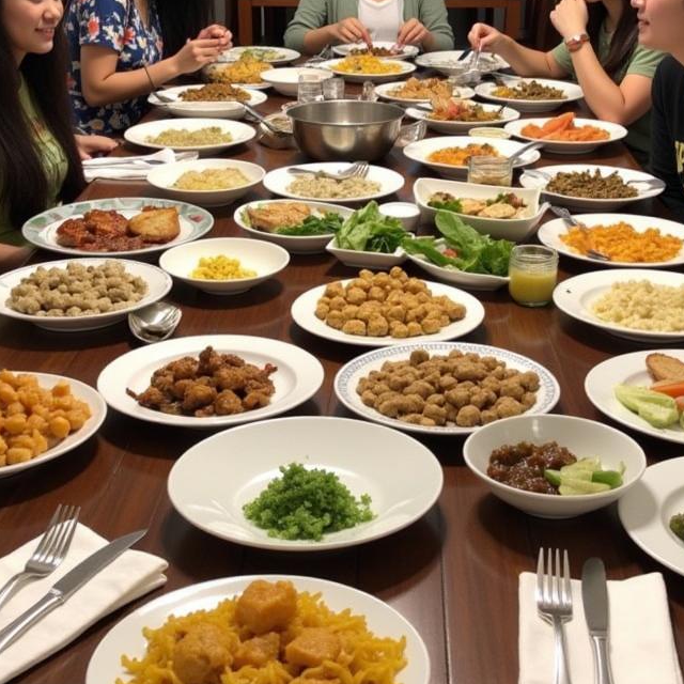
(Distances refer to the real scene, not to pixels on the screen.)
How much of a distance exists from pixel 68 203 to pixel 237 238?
23.5 inches

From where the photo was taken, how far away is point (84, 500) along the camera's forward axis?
4.12 feet

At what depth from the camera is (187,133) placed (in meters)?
2.74

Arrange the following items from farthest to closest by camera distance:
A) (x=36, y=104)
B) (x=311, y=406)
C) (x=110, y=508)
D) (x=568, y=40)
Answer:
(x=568, y=40) > (x=36, y=104) > (x=311, y=406) > (x=110, y=508)

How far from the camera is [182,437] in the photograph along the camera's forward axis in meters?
1.41

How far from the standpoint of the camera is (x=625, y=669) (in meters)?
0.98

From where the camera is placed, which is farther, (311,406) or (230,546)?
(311,406)

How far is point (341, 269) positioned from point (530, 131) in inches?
40.3

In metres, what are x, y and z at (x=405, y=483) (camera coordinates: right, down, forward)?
(0.07, 0.15, 1.24)

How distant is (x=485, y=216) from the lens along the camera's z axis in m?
2.05

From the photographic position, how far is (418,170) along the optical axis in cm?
258

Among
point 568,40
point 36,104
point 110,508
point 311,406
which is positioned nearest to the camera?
point 110,508

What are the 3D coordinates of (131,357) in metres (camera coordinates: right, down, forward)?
(-0.28, 0.02, 1.54)

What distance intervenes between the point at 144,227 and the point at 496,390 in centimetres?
86

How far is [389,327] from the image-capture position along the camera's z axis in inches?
64.4

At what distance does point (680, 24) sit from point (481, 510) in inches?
51.1

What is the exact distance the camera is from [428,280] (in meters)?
1.92

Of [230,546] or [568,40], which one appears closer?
[230,546]

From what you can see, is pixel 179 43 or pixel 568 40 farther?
pixel 179 43

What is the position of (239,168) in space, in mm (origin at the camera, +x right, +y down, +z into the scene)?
(-220, -375, 2426)

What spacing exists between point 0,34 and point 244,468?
1326 mm

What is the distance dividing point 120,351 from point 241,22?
14.1 ft

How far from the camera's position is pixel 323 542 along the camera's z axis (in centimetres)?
112
